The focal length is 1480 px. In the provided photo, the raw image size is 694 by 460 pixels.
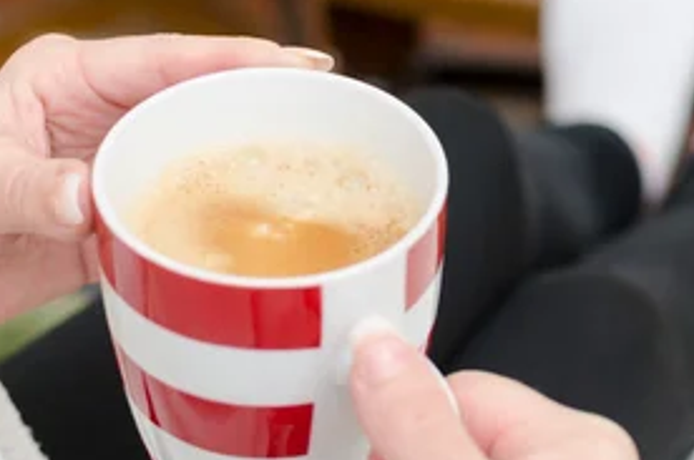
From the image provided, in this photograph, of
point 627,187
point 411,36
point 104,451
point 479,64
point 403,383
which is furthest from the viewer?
point 479,64

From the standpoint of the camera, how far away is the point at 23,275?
0.65 metres

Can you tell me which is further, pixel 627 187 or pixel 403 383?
pixel 627 187

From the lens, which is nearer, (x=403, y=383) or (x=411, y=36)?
(x=403, y=383)

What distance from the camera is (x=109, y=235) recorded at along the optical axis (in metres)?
0.47

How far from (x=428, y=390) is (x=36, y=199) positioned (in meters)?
0.16

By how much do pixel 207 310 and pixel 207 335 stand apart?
11 millimetres

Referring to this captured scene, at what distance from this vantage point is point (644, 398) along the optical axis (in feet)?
2.53

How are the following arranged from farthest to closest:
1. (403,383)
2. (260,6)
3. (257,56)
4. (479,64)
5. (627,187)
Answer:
(260,6) > (479,64) > (627,187) > (257,56) > (403,383)

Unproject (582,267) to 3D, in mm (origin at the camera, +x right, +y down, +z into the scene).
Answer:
(141, 22, 892)

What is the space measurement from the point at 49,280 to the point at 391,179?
0.67 ft

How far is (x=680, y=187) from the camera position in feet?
3.72

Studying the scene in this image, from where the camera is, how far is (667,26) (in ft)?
4.22

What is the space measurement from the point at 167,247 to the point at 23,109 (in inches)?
4.5

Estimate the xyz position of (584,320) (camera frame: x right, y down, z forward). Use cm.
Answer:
(13, 5, 81)

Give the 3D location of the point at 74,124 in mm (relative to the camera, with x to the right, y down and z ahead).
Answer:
(-111, -43, 599)

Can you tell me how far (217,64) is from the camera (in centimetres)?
56

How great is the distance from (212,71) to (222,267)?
0.10m

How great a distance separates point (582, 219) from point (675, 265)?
128 millimetres

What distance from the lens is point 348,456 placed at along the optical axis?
0.51 metres

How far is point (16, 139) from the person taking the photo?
57 cm

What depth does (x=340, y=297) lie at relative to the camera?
45cm

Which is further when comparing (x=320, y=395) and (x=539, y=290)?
(x=539, y=290)
